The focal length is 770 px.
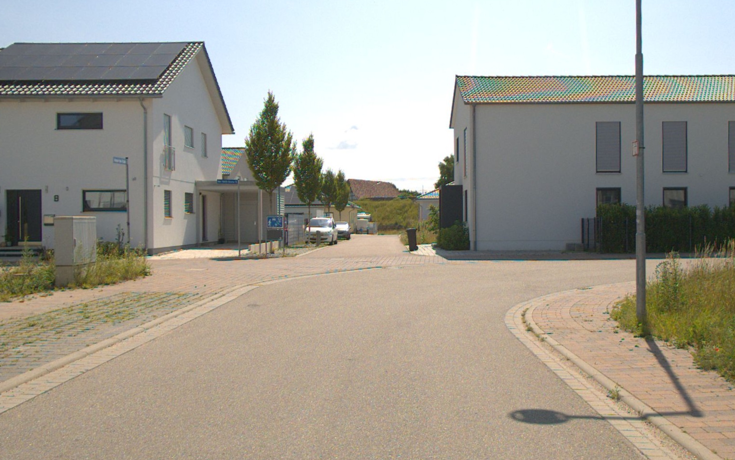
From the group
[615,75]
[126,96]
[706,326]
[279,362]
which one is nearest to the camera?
[279,362]

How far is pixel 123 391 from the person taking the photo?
7.02m

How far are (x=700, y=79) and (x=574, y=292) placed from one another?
77.0 feet

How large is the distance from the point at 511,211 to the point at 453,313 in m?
20.1

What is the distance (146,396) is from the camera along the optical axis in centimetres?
674

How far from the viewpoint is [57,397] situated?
6776 millimetres

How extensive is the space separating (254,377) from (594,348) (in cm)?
427

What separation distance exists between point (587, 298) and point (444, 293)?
3073mm

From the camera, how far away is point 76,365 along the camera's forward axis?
26.8ft

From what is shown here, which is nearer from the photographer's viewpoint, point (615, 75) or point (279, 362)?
point (279, 362)

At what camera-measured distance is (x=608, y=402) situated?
21.6ft

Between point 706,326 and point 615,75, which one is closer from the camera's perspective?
point 706,326

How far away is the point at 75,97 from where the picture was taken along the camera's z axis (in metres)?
30.6

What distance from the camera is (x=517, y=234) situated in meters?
32.7

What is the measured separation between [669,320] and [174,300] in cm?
874

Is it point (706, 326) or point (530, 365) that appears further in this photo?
point (706, 326)

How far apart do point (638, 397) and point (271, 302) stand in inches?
352

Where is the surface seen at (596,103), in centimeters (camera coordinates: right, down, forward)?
(979, -515, 3256)

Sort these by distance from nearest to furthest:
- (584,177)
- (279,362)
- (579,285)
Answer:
(279,362) → (579,285) → (584,177)

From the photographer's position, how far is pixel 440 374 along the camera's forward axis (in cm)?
784

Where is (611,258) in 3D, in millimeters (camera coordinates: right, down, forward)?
(8786, 982, 27461)

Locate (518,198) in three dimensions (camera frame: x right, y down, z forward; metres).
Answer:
(6.41, -1.29, 32.68)

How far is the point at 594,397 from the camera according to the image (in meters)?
6.93
